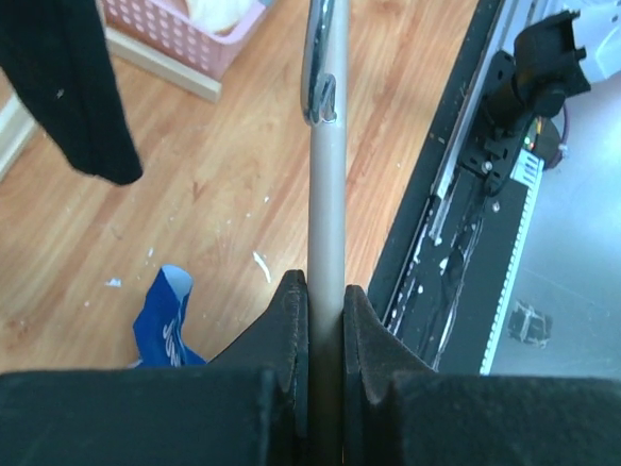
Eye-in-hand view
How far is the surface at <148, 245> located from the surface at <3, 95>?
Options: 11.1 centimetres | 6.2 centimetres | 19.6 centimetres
19.6 centimetres
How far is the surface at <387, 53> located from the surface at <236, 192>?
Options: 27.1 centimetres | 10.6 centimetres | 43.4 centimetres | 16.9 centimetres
27.1 centimetres
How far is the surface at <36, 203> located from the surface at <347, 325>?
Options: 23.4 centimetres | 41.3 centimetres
41.3 centimetres
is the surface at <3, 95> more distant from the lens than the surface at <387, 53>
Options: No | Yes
No
